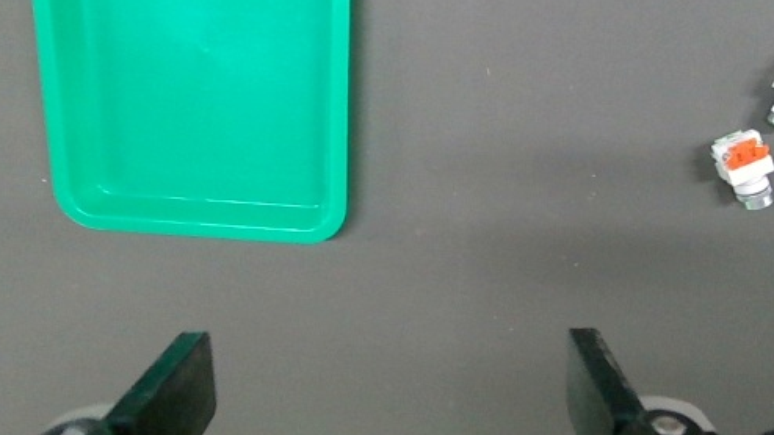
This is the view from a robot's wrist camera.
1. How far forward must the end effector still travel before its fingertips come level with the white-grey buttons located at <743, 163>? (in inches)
13.4 inches.
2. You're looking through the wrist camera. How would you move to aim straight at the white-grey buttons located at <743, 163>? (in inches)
10.6 inches to the right / 0.6 inches up.
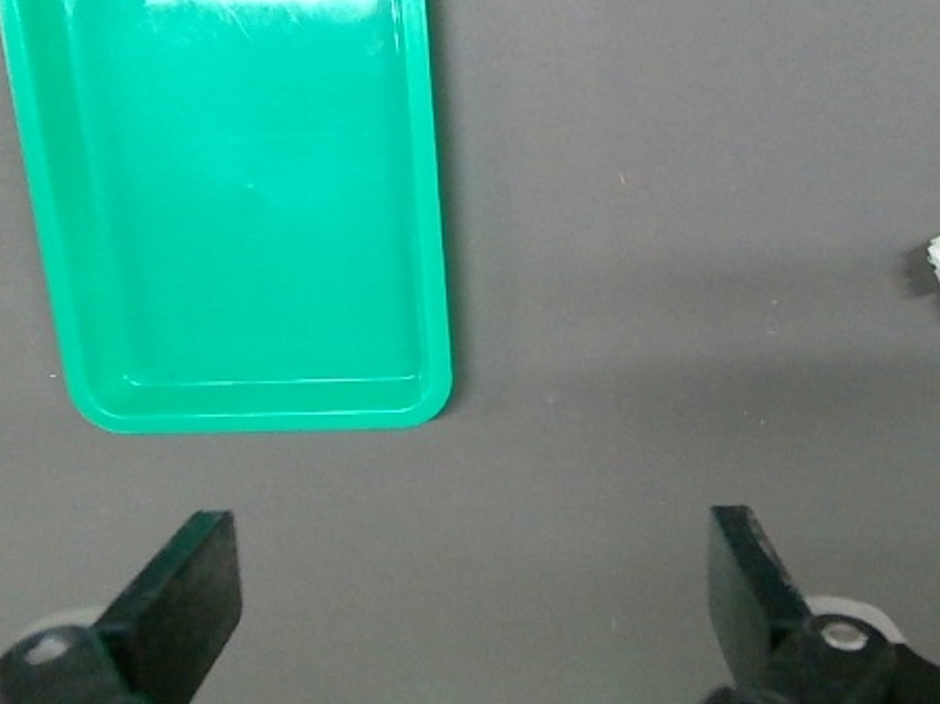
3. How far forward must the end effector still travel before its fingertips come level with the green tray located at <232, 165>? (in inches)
14.9 inches.
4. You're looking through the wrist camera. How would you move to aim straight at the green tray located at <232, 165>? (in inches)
7.3 inches to the left / 3.5 inches up.
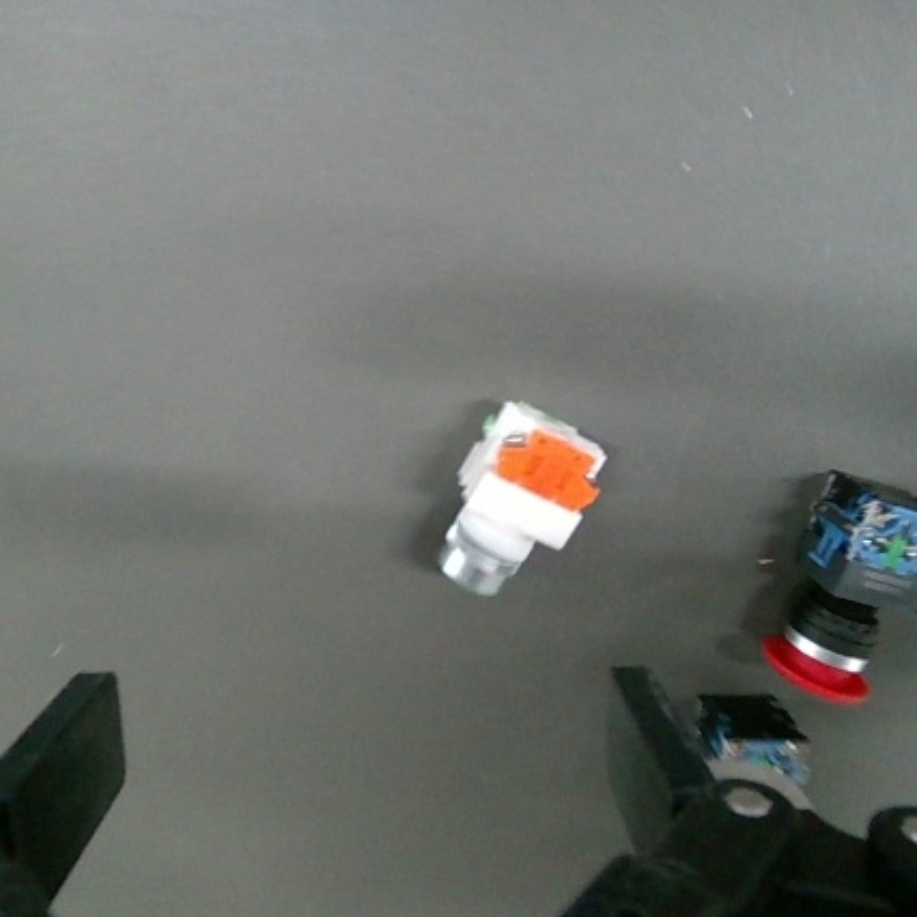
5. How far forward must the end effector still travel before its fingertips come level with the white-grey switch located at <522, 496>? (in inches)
4.3 inches.
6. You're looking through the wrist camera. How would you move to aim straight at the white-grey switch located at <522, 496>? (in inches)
1.7 inches to the right / 1.0 inches up.
